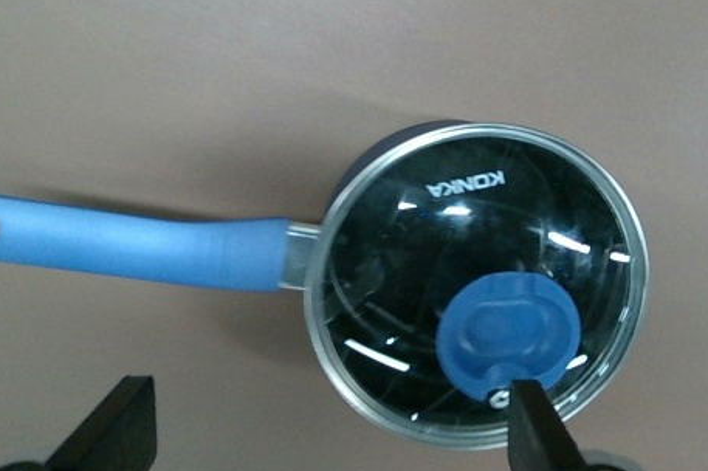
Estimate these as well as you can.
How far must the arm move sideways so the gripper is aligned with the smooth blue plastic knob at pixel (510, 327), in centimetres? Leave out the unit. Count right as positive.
+6.7
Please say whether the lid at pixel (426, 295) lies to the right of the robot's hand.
yes
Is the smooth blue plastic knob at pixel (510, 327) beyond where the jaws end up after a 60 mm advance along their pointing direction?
yes
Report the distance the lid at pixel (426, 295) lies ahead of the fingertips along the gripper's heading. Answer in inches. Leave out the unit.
4.6
